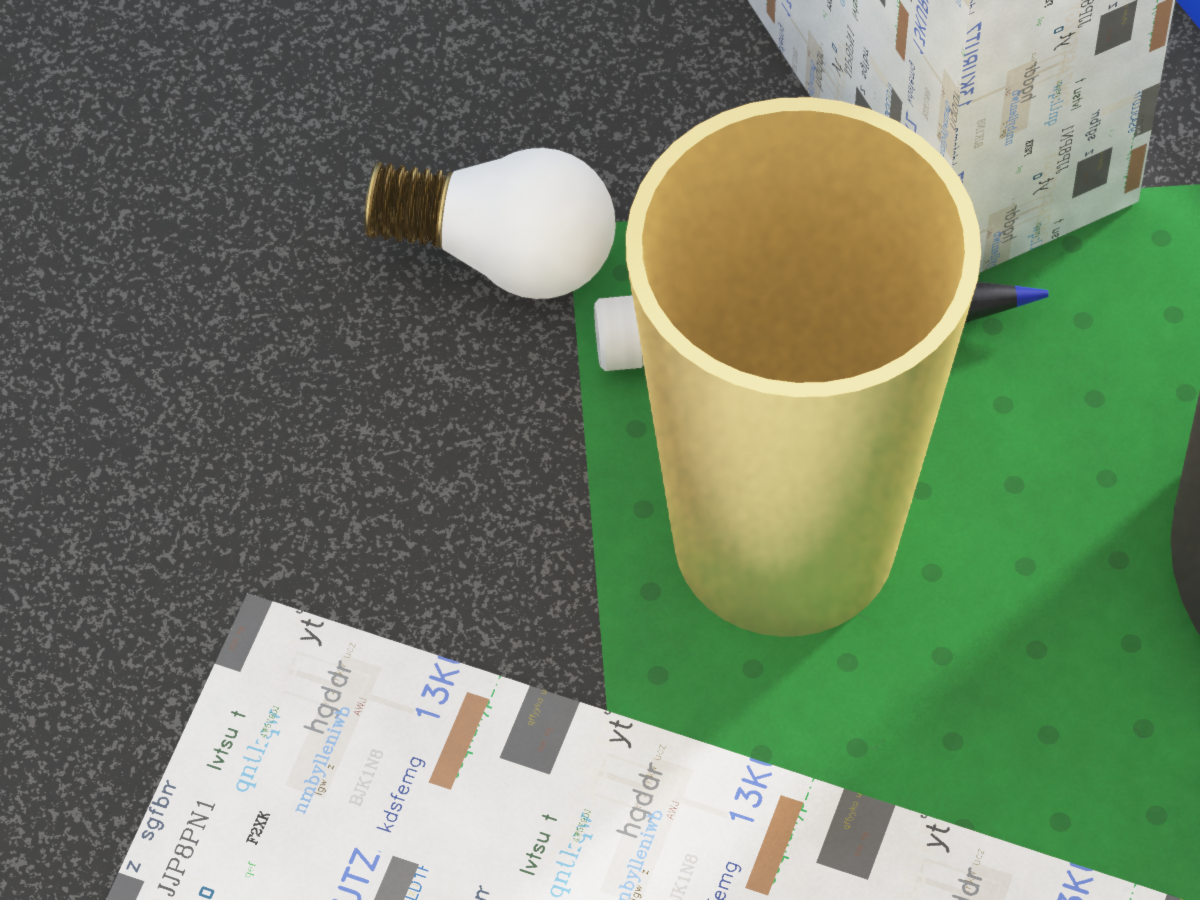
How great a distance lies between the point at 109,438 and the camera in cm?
93.9

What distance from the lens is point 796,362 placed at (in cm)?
90.8

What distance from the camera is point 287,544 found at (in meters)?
0.926

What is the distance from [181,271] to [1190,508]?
0.744 feet

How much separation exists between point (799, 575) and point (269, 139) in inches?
6.80

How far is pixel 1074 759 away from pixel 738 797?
0.069 meters

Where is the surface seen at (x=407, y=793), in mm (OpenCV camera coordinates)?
(-39, 70, 897)

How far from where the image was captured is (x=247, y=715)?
906 mm

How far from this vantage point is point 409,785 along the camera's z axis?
2.946 ft

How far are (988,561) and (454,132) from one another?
156 mm

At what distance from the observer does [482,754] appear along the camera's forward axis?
901mm

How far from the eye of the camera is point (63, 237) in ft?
3.165

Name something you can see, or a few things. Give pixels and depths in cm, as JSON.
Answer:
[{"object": "cup", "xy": [797, 296], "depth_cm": 89.0}]

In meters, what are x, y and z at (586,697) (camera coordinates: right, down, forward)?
(-0.003, 0.051, 0.908)

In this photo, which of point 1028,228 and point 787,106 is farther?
point 1028,228

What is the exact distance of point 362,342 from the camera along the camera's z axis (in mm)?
951

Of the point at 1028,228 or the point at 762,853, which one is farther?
the point at 1028,228
